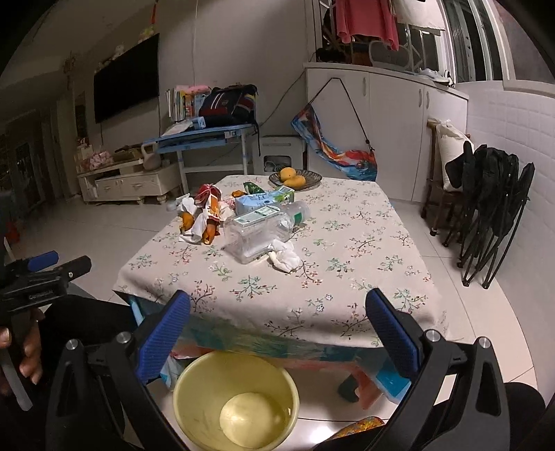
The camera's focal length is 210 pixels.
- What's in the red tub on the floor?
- The tub on the floor is yellow, not red, and it looks empty.
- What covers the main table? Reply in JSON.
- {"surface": "white floral tablecloth"}
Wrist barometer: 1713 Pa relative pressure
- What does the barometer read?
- The wrist barometer reads 1713 Pa of relative pressure.
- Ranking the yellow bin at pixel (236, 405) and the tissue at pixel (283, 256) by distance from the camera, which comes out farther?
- The yellow bin.
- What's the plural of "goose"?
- The plural of "goose" is "geese".
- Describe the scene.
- A table with a floral cloth stands in a tiled room, holding a bowl of fruit, clear plastic packaging and crumpled items. A yellow tub sits on the floor in front of it. White cabinets, a blue side table and a wall-mounted TV are in the background.
